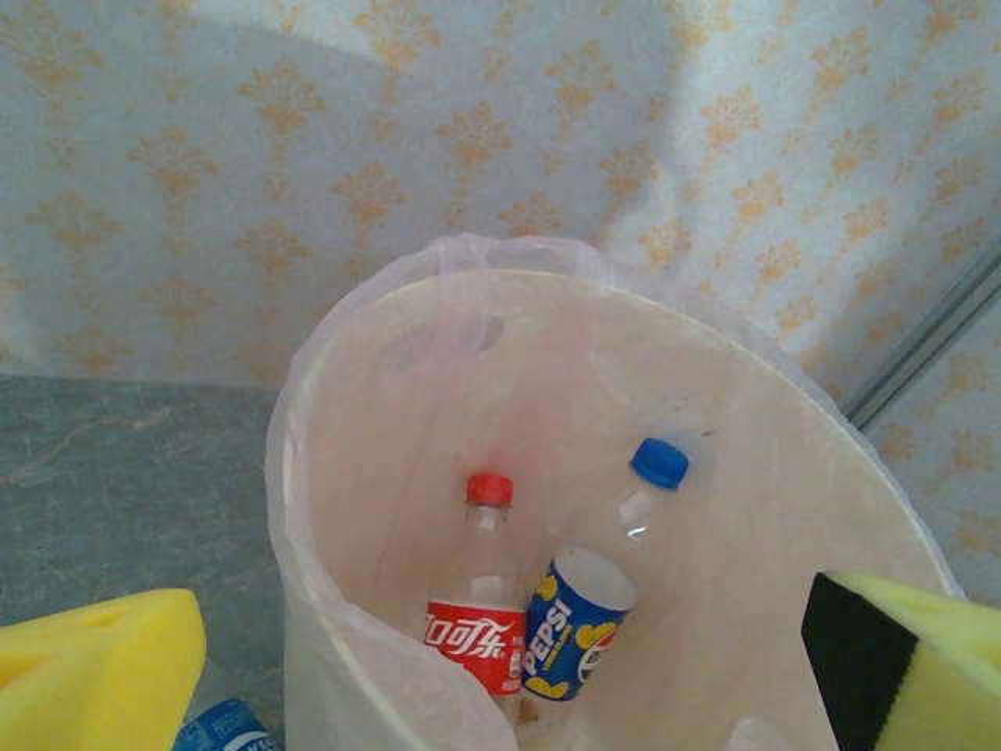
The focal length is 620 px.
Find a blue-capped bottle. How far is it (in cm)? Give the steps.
Pixel: (585, 595)
Edges: (551, 563), (630, 608)
Size in the image = sqrt((630 - 551)^2 + (608 - 563)^2) = 91 px
Actual size: about 5.3 cm
Depth = focal length * actual size / size in the image = 620 * 5.3 / 91 = 36.1 cm
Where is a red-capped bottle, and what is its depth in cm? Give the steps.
Pixel: (474, 621)
Edges: (431, 591), (524, 599)
Size in the image = sqrt((524 - 431)^2 + (599 - 591)^2) = 93 px
Actual size: about 5.8 cm
Depth = focal length * actual size / size in the image = 620 * 5.8 / 93 = 38.7 cm
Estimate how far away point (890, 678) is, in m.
0.074
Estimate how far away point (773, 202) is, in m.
0.589
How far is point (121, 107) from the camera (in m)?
0.415
